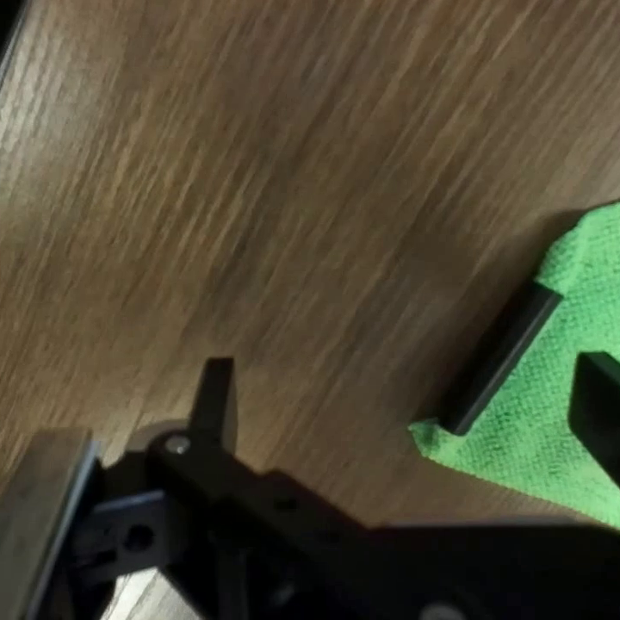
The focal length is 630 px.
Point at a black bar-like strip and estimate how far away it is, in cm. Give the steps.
Position in the image: (501, 361)
Opposite edges: (444, 429), (545, 285)
Size in pixels = √((545 - 444)² + (429 - 285)²) = 176 px
True size ≈ 5.0 cm
Distance = focal length × true size / size in pixels = 630 × 5.0 / 176 = 17.9 cm
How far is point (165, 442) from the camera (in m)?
0.117
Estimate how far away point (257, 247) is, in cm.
17.1
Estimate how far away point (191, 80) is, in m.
0.152
